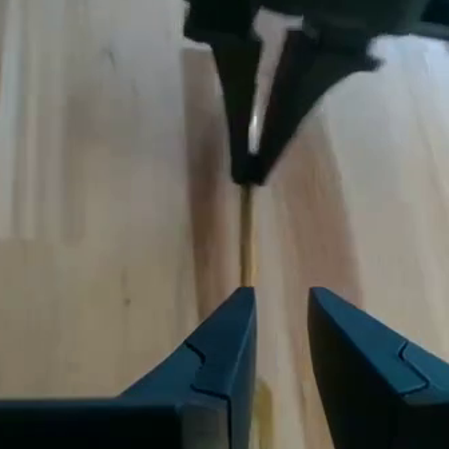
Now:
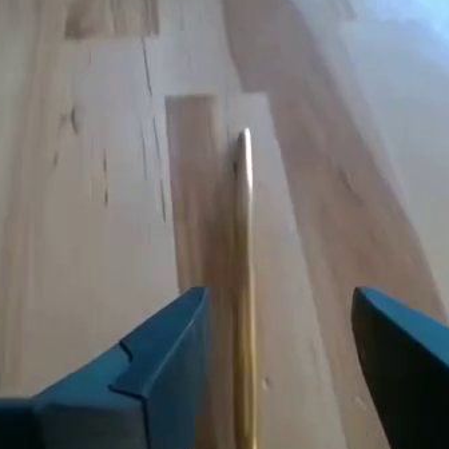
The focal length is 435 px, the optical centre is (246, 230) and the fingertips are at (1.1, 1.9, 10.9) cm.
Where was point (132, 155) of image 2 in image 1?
[157, 90]
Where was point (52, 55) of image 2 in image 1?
out of view
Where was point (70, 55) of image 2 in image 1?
out of view
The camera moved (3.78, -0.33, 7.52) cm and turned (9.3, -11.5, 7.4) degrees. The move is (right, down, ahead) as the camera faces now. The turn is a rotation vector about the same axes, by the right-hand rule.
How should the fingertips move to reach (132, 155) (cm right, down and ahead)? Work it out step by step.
Match in image 1: (157, 90)
Lens distortion: small
Corrected for the turn = (157, 90) rotated by (-9.3, 11.5, -7.4) degrees = (235, 173)
Shift in x = 235 - 132 = 103 px
Pixels from centre = 235 - 246 = -11 px
Depth = (focal length * move right - pixels from centre * move ahead) / shift = (435 * 3.78 - (-11) * 7.52) / 103 = (1644.3 - (-82.72)) / 103 = 1727.02 / 103 = 16.8 cm
Right of the camera = (x - centre x) * depth / focal length = (132 - 246) * 16.8 / 435 = -4.4 cm
Down from the camera = (y - centre y) * depth / focal length = (155 - 230) * 16.8 / 435 = -2.9 cm
From the fingertips = (right, down, depth) - fingertips = (-4.4, -2.9, 16.8) - (1.1, 1.9, 10.9) = (-5.5, -4.8, 5.9) cm
If I closed now, would that point be between the fingertips? no
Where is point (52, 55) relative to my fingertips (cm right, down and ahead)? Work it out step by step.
Match in image 1: out of view, so can't triangulate
Estimated depth ≈ 19.3 cm
Right of the camera ≈ -8.7 cm
Down from the camera ≈ -7.9 cm
From the fingertips = (right, down, depth) - fingertips = (-8.7, -7.9, 19.3) - (1.1, 1.9, 10.9) = (-9.8, -9.8, 8.4) cm
If I closed now, would that point be between the fingertips? no
